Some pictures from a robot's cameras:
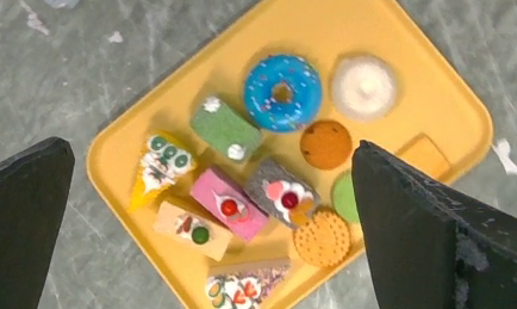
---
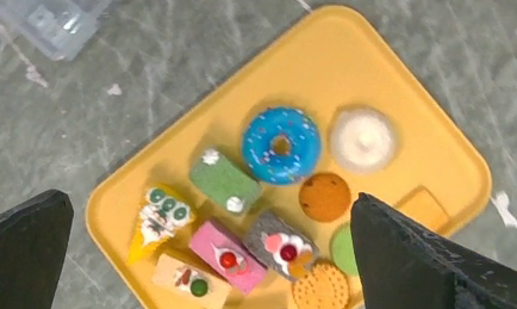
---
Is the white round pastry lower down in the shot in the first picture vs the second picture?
no
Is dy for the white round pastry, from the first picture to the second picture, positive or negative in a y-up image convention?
negative
